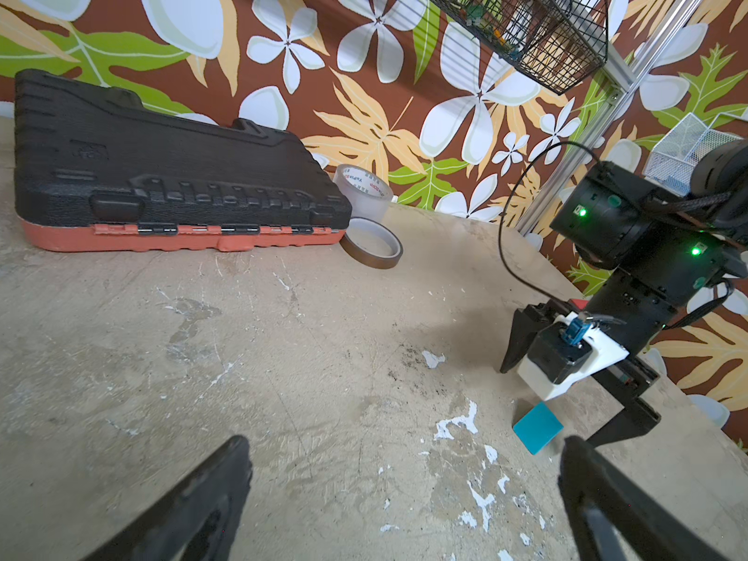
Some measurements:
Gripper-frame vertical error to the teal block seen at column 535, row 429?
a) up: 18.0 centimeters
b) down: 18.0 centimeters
b) down: 18.0 centimeters
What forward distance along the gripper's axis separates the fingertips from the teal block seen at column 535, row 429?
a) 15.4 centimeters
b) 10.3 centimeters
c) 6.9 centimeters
a) 15.4 centimeters
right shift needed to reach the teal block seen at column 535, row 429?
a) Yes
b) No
a) Yes
